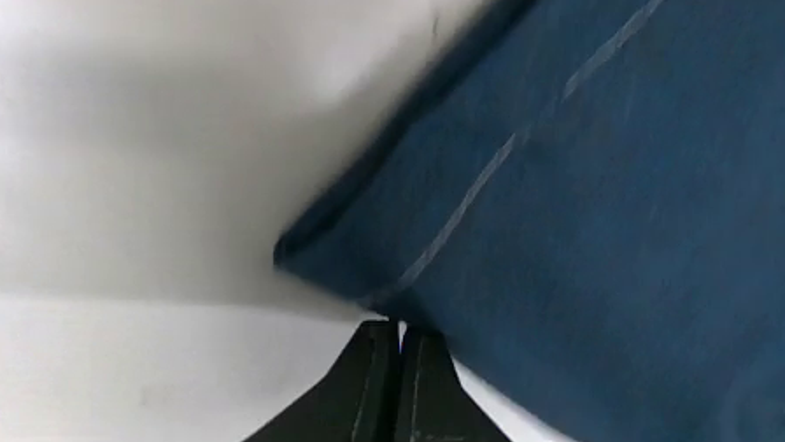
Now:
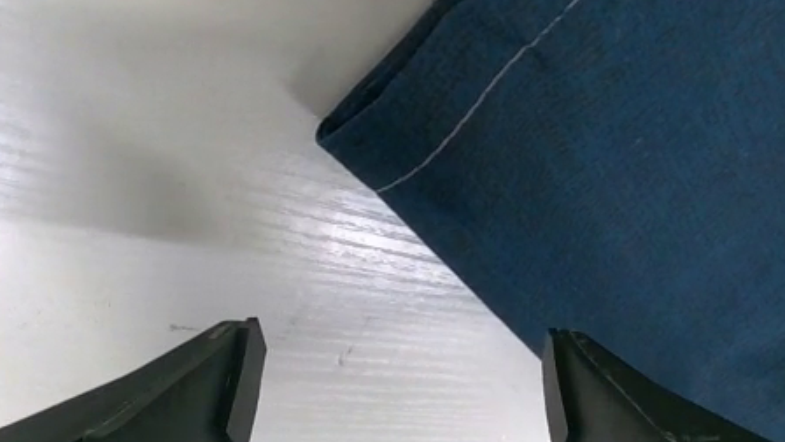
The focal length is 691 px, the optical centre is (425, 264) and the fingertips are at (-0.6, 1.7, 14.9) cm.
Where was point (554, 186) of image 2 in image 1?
[562, 263]
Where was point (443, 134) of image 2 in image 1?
[423, 243]
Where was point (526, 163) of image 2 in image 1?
[526, 254]
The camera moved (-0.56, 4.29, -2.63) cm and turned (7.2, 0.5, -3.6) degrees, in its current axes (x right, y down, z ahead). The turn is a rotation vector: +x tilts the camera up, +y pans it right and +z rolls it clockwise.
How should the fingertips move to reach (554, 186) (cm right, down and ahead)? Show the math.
In image 1: (562, 263)
Lens distortion: small
With the camera's turn undone = (562, 263) rotated by (-7.2, -0.5, 3.6) degrees = (554, 359)
Disparity in y = 359 − 186 = 173 px
Pixels from centre = 359 − 264 = 95 px
Depth = (focal length × move down − pixels from centre × move ahead) ÷ disparity = (691 × 4.29 − 95 × (-2.63)) ÷ 173 = (2964.39 − (-249.85)) ÷ 173 = 3214.24 ÷ 173 = 18.6 cm
Right of the camera = (x − centre x) × depth ÷ focal length = (554 − 425) × 18.6 ÷ 691 = 3.5 cm
Down from the camera = (y − centre y) × depth ÷ focal length = (186 − 264) × 18.6 ÷ 691 = -2.1 cm
From the fingertips = (right, down, depth) − fingertips = (3.5, -2.1, 18.6) − (-0.6, 1.7, 14.9) = (4.1, -3.8, 3.7) cm
Between the fingers? no
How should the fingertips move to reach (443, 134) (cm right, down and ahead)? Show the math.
In image 1: (423, 243)
Lens distortion: small
With the camera's turn undone = (423, 243) rotated by (-7.2, -0.5, 3.6) degrees = (416, 330)
Disparity in y = 330 − 134 = 196 px
Pixels from centre = 330 − 264 = 66 px
Depth = (focal length × move down − pixels from centre × move ahead) ÷ disparity = (691 × 4.29 − 66 × (-2.63)) ÷ 196 = (2964.39 − (-173.58)) ÷ 196 = 3137.97 ÷ 196 = 16.0 cm
Right of the camera = (x − centre x) × depth ÷ focal length = (443 − 425) × 16.0 ÷ 691 = 0.4 cm
Down from the camera = (y − centre y) × depth ÷ focal length = (134 − 264) × 16.0 ÷ 691 = -3.0 cm
From the fingertips = (right, down, depth) − fingertips = (0.4, -3.0, 16.0) − (-0.6, 1.7, 14.9) = (1.0, -4.7, 1.1) cm
Between the fingers? no
